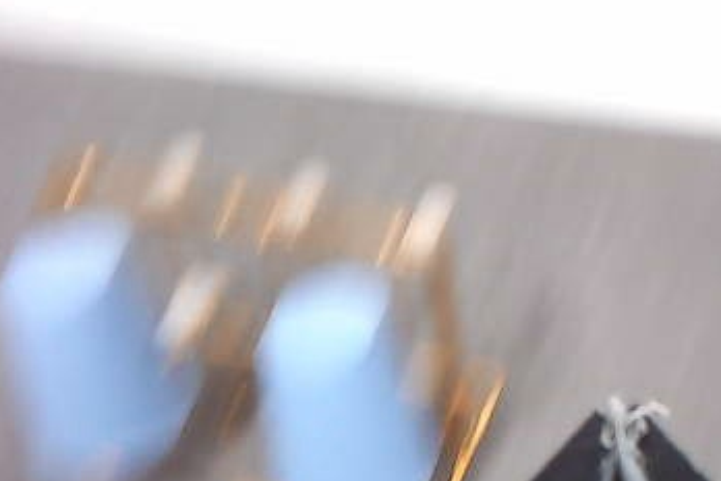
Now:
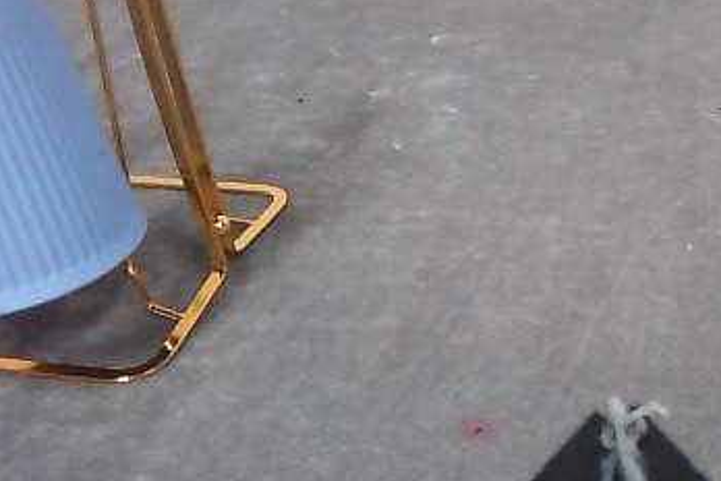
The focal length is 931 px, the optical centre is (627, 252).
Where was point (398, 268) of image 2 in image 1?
hidden
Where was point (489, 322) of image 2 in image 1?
out of view
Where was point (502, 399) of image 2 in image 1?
out of view
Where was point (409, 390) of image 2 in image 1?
out of view
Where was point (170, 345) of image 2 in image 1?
out of view
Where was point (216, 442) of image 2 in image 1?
out of view
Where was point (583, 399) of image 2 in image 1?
out of view
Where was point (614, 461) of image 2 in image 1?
on the gripper
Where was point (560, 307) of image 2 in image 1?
out of view
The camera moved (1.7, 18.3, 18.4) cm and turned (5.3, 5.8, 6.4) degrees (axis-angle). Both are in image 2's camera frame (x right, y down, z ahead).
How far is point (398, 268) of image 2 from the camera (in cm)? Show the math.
In image 1: hidden, so can't triangulate
Depth ≈ 36.4 cm
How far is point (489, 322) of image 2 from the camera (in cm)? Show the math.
In image 1: out of view, so can't triangulate
Depth ≈ 33.7 cm
